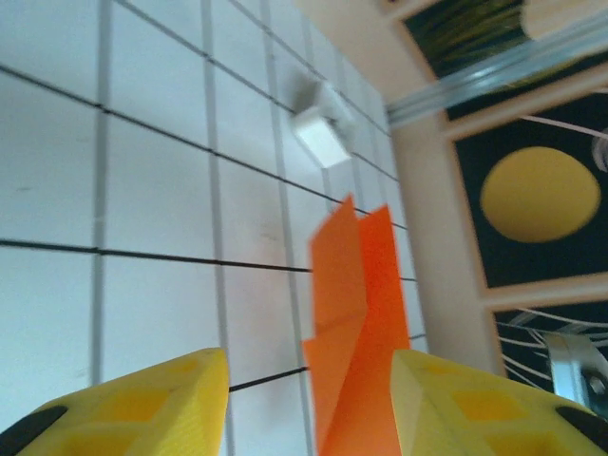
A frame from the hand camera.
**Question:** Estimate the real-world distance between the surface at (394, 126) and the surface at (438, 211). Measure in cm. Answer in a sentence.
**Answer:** The distance is about 22.1 centimeters.

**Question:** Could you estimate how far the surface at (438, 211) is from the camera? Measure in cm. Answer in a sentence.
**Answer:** I'd estimate 77.4 centimeters.

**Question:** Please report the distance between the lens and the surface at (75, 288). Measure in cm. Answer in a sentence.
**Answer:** It's roughly 21.6 centimeters from the lens.

